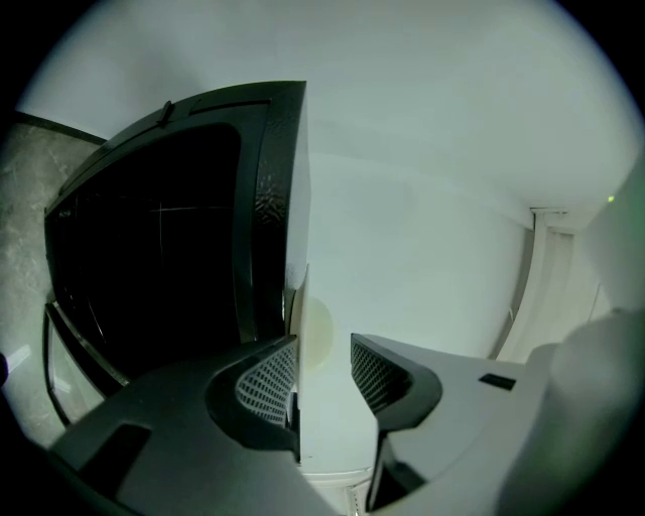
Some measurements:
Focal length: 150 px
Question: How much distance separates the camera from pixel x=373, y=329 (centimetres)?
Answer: Approx. 65.6 centimetres.

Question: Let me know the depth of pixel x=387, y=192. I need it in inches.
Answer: Approx. 20.7 inches.

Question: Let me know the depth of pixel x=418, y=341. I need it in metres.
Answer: Approx. 0.702 metres.

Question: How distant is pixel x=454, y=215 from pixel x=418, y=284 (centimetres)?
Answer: Approx. 37.7 centimetres.

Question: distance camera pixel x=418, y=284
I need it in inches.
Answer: Approx. 25.1 inches.

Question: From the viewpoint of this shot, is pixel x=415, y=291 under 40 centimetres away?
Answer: No.

